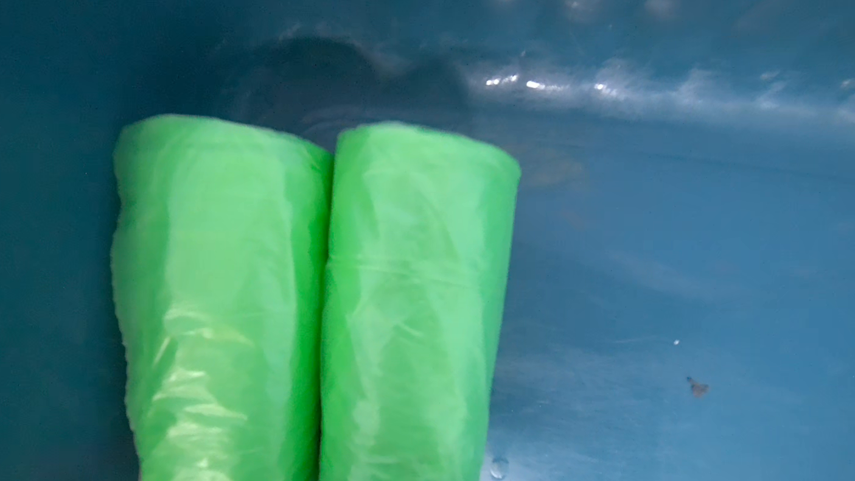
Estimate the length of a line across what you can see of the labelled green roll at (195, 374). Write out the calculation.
Physical size ~ 3.9 cm
Edges: (127, 372), (317, 378)
Apparent size = sqrt((317 - 127)**2 + (378 - 372)**2) = 190 px
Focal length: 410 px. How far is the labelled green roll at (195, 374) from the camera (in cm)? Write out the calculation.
Depth = focal length * physical size / apparent size = 410 * 3.9 / 190 = 8.4 cm
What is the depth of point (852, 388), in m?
0.119
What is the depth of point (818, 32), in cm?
8.7
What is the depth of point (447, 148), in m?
0.075
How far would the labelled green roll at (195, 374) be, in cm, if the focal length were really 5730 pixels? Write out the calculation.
Depth = focal length * physical size / apparent size = 5730 * 3.9 / 190 = 117.6 cm
